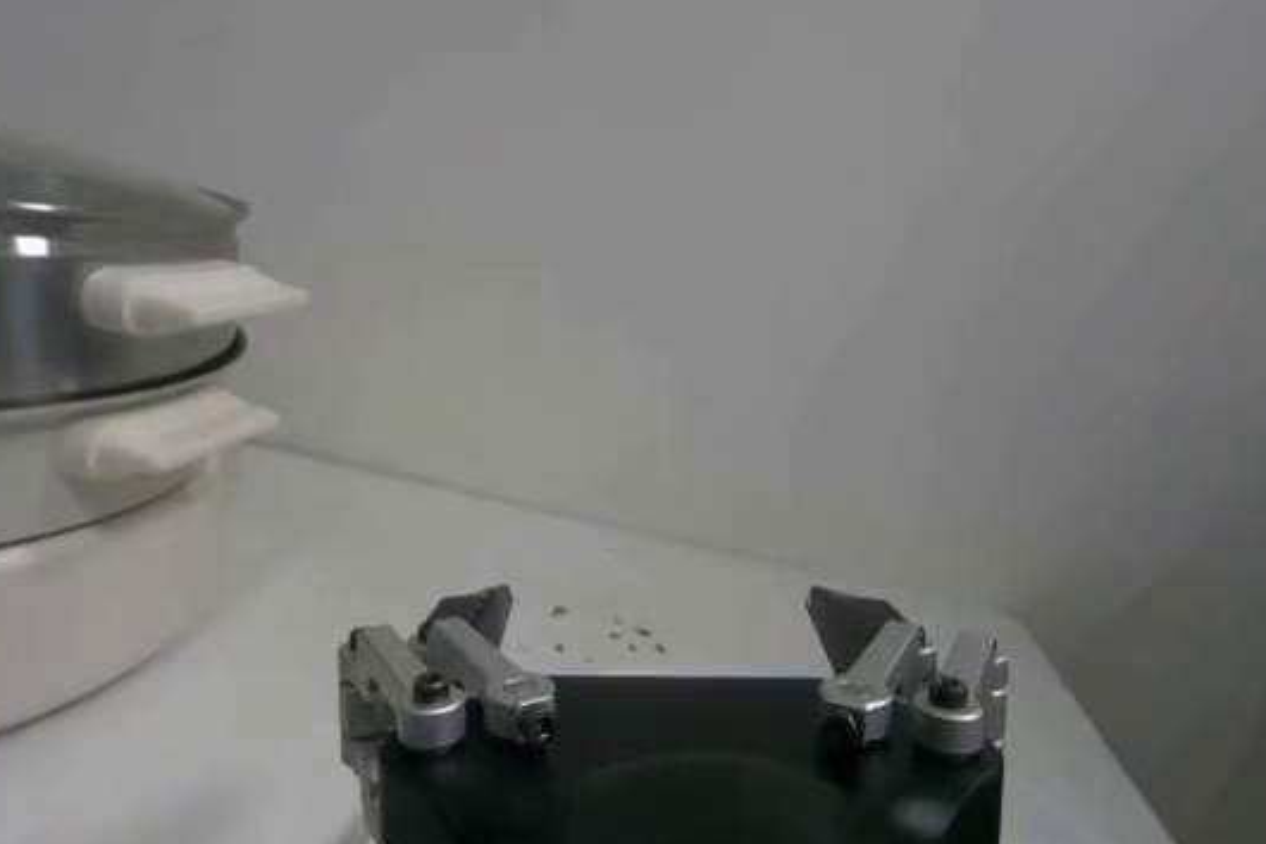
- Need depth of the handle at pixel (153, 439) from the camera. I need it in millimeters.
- 313 millimeters
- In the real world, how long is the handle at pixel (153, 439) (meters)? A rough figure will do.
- 0.09 meters
